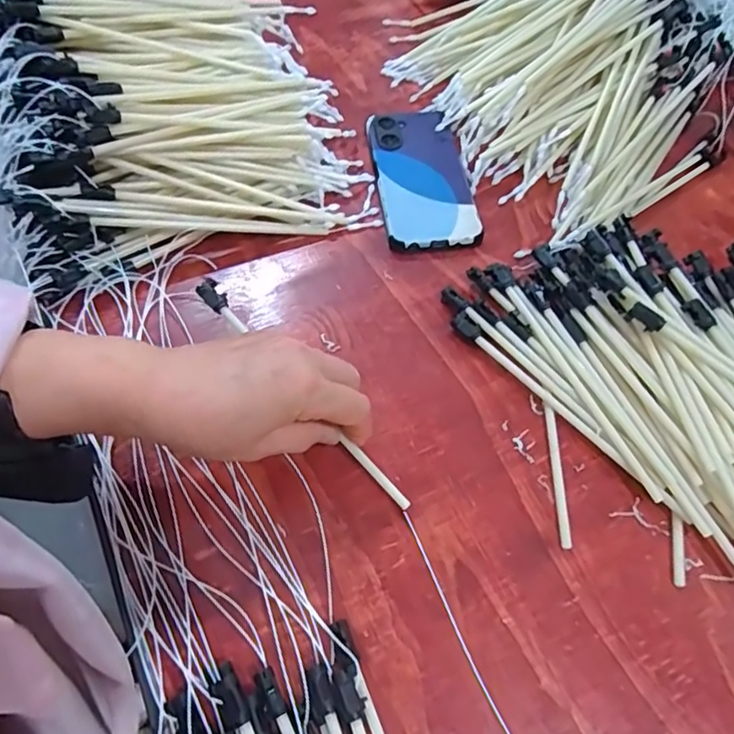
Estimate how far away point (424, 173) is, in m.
0.491
